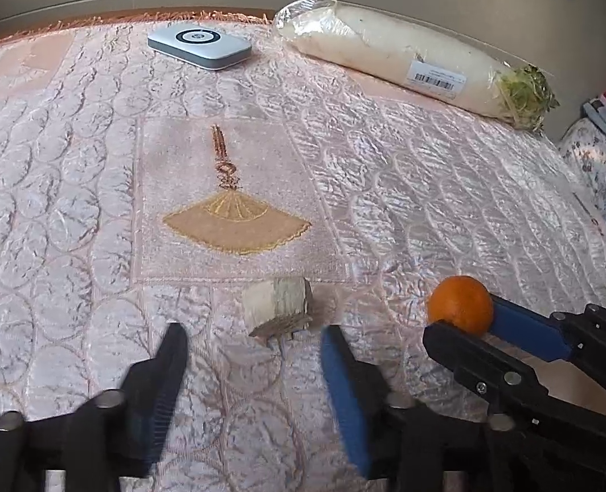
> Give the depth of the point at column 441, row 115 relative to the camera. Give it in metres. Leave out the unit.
0.316
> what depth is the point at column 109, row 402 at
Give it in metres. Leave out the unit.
0.068
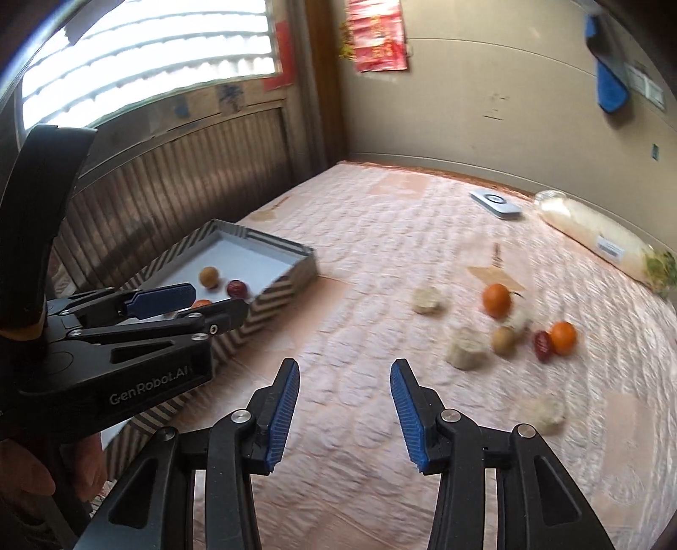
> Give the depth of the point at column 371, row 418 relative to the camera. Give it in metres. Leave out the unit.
0.175
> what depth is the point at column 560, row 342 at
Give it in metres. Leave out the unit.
0.174
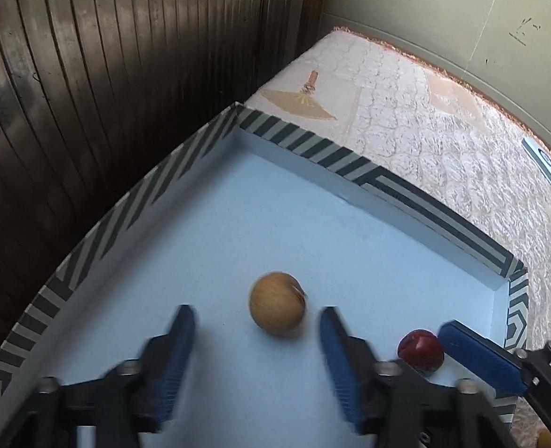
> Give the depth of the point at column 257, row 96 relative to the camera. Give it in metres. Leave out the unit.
0.255
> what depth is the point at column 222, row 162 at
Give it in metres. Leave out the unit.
0.189
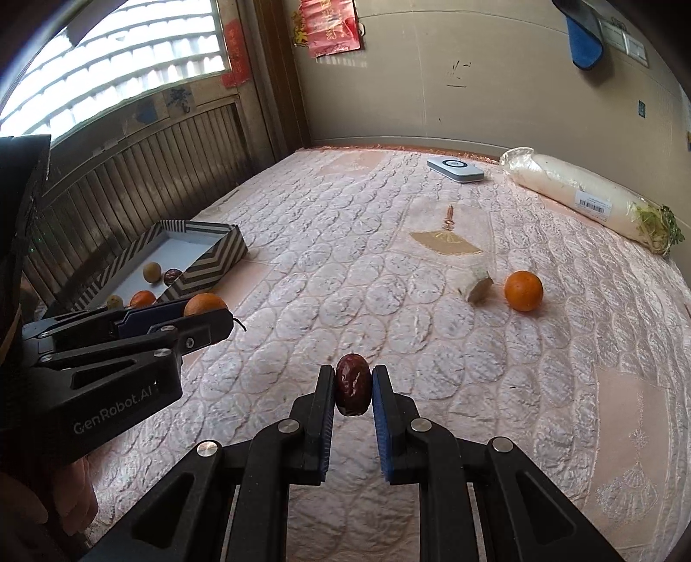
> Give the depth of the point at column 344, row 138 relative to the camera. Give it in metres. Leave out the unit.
0.704
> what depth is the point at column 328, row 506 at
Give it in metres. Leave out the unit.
0.110
